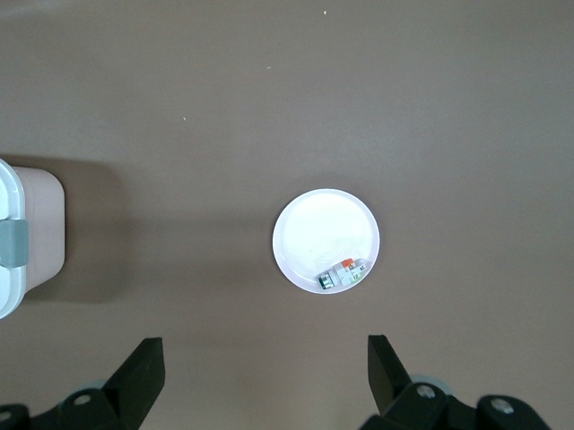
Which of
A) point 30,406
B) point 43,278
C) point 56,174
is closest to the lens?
point 43,278

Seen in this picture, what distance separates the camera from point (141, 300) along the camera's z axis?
63.1 cm

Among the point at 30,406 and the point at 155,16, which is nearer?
the point at 155,16

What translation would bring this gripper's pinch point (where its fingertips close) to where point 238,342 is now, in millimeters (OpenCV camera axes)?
(-83, 174, 475)

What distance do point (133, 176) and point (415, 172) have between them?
1.616 feet

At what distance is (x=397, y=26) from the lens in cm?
57.3

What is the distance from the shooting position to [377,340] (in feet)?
0.477

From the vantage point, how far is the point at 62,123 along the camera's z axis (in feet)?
1.950

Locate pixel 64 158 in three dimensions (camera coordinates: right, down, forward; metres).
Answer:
(-0.393, -0.102, 0.602)

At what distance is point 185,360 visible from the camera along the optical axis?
0.644 meters

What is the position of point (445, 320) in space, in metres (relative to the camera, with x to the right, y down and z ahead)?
(0.286, 0.191, 0.632)

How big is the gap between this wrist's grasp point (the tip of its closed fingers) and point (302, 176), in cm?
45.9

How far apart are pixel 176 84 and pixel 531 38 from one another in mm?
600

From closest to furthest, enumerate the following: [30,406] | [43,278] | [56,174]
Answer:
1. [43,278]
2. [56,174]
3. [30,406]

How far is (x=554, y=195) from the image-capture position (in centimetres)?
60.4

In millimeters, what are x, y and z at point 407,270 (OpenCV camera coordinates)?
(213, 98, 622)

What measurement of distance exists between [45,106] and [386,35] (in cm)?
59.2

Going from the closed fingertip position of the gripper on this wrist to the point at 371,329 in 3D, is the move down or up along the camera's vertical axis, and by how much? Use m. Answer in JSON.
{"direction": "down", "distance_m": 0.147}

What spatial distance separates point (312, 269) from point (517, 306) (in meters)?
0.383

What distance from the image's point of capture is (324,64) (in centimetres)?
58.1

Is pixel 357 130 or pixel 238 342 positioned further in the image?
pixel 238 342

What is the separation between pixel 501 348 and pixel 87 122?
849 mm

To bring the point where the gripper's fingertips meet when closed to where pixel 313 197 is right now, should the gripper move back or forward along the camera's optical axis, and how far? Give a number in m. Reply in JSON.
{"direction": "forward", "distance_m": 0.436}

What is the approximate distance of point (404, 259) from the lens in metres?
0.619

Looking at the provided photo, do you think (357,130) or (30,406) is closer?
(357,130)

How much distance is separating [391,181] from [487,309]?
297 millimetres

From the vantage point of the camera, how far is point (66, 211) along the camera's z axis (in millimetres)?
612
